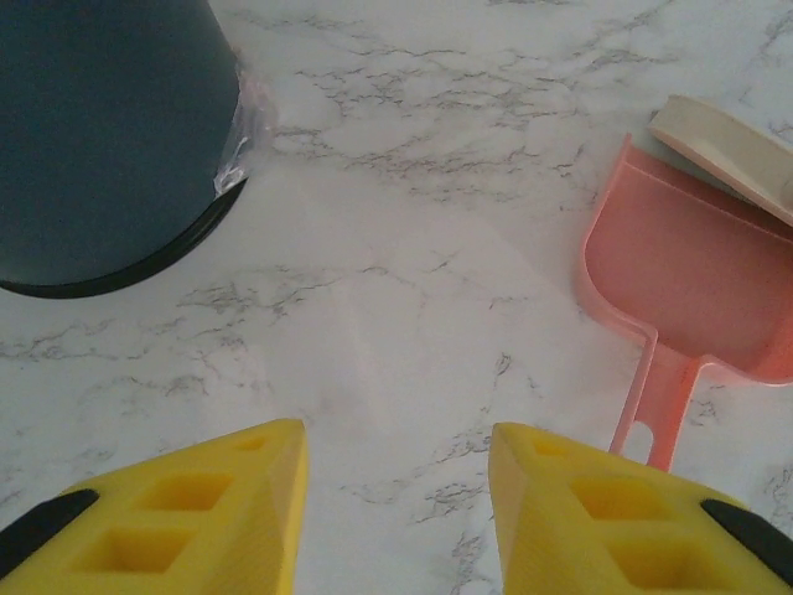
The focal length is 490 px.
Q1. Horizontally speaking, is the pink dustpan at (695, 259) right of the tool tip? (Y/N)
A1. Y

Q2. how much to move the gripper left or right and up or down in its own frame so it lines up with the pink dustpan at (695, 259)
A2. right 0.182 m, down 0.055 m

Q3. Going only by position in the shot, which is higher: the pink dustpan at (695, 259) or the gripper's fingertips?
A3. the pink dustpan at (695, 259)

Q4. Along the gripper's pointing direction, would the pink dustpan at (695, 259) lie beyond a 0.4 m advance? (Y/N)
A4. N

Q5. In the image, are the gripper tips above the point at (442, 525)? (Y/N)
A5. Y

